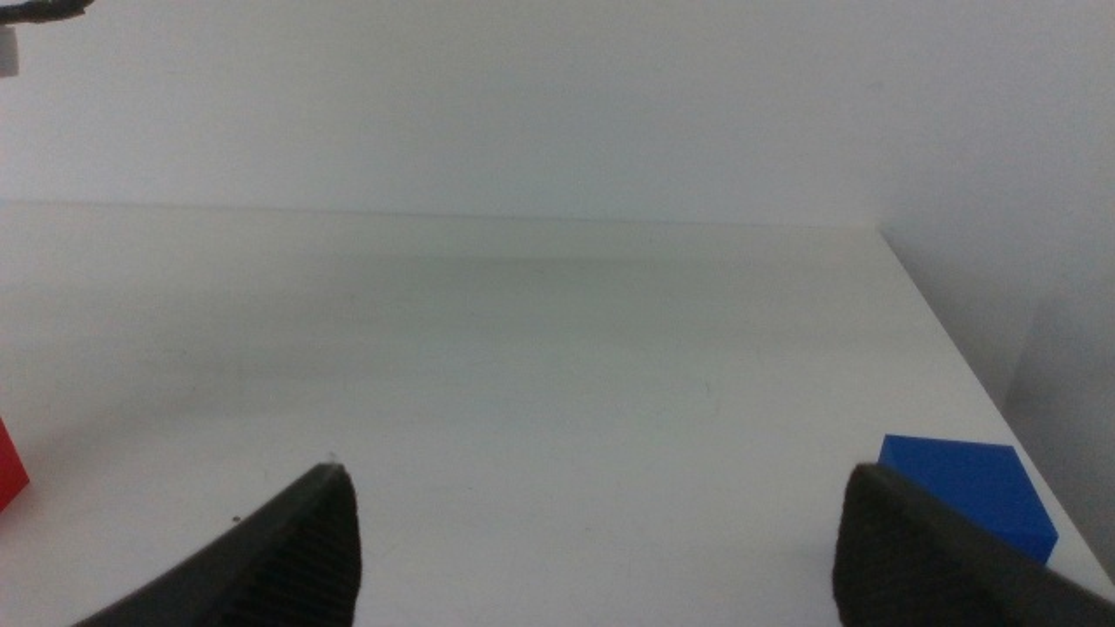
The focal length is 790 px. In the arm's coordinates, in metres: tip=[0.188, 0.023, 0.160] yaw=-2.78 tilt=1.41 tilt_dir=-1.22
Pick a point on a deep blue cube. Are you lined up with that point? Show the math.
Deep blue cube: at (971, 492)
Spot straight below the gripper: below the picture
Error right in the picture ≈ 0.143 m
Error up in the picture ≈ 0.128 m
Picture right, in the arm's axes = (cos(yaw), sin(yaw)) = (cos(-2.78), sin(-2.78)) = (-0.935, -0.354)
Picture up, in the arm's axes = (-sin(yaw), cos(yaw)) = (0.354, -0.935)
Move = error right × picture right + error up × picture up = 0.143 × (-0.935, -0.354) + 0.128 × (0.354, -0.935) = (-0.088, -0.170) m
Target = tip + move = (0.188, 0.023) + (-0.088, -0.170) = (0.100, -0.147) m
Length of the move = √((-0.088)² + (-0.170)²) = 0.191 m
Lined up (within 0.02 m)? 0.191 ≥ 0.02, so no
